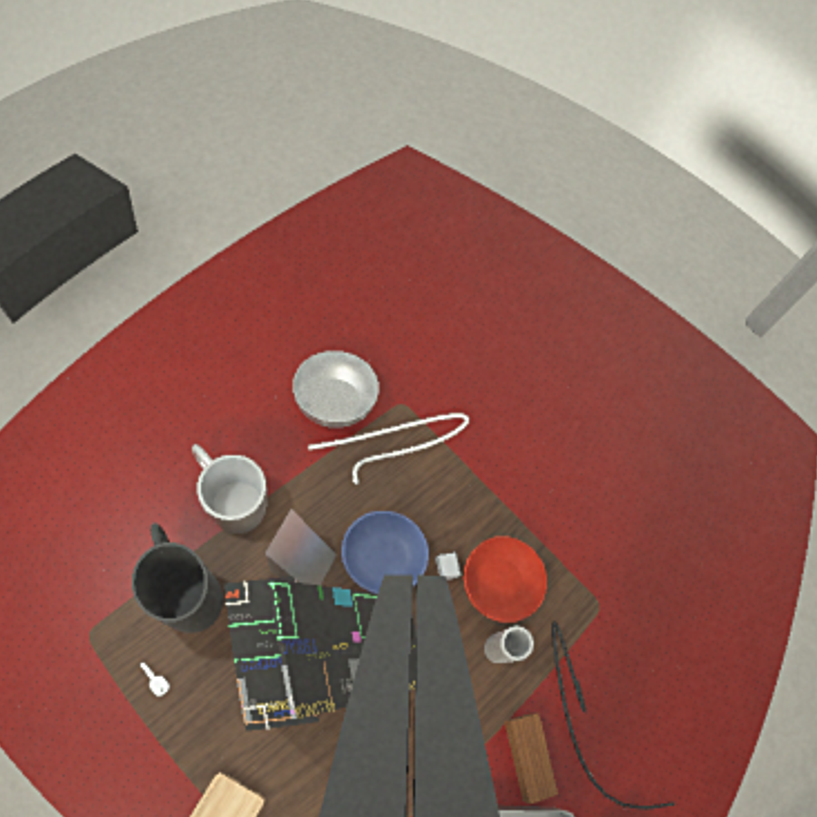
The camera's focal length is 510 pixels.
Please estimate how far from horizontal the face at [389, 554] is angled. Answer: 0°.
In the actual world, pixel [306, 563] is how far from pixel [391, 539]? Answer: 0.107 m.
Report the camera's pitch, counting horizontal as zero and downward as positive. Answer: 57°.
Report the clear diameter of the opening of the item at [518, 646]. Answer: 0.030 m.
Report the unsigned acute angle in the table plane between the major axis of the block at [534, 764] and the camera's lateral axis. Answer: 79°.
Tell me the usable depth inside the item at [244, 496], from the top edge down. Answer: 0.058 m.
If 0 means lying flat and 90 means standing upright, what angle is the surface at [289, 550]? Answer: 54°.
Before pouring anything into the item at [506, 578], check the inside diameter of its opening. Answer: 0.098 m.
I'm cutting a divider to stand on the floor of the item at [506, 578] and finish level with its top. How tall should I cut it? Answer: 0.028 m.
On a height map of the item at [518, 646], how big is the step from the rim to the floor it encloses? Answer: 0.052 m.
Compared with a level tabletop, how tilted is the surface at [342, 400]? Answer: 0°.
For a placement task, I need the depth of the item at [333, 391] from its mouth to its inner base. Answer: 0.035 m.
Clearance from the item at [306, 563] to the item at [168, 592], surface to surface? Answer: 0.059 m.
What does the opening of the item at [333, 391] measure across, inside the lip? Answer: 0.105 m.
